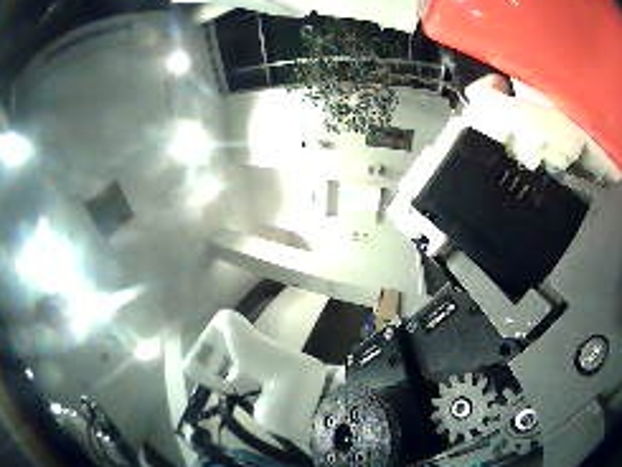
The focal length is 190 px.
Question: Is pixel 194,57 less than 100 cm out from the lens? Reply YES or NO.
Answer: NO

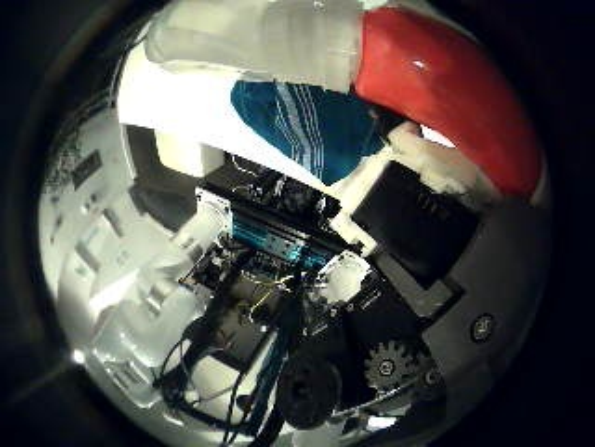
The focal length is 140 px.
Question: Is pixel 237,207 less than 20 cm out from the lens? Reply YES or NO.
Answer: NO

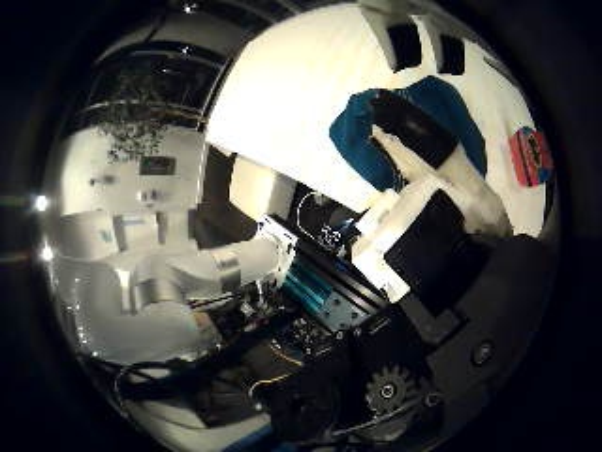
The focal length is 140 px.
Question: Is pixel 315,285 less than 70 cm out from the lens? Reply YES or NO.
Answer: YES

